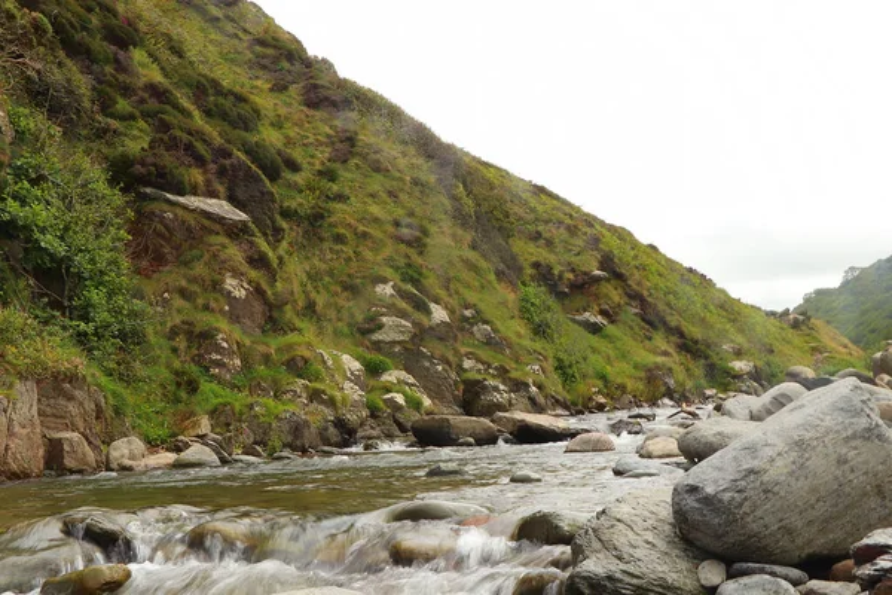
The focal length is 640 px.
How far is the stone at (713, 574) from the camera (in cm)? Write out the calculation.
Edge pixels: (696, 573), (727, 573)
Actual span ≈ 25.6 cm
Span in the image = 727 - 696 = 31 px
Depth = focal length · actual span / span in the image = 640 · 25.6 / 31 = 528.5 cm
